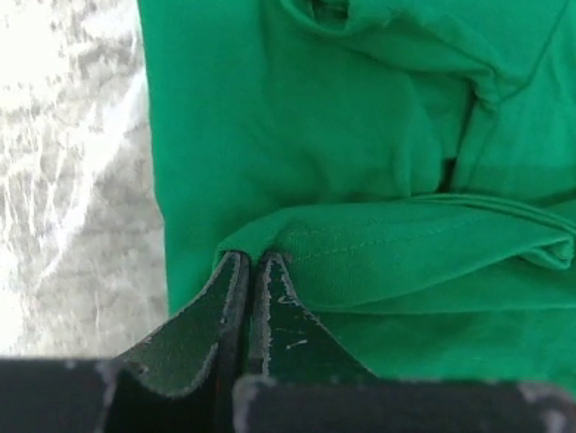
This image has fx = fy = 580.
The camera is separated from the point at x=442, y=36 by 177 millimetres.
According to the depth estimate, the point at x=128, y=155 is 176 millimetres from the camera.
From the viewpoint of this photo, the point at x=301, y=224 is 162 millimetres away.
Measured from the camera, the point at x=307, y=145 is 181 millimetres away.
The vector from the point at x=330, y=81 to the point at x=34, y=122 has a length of 90 millimetres.
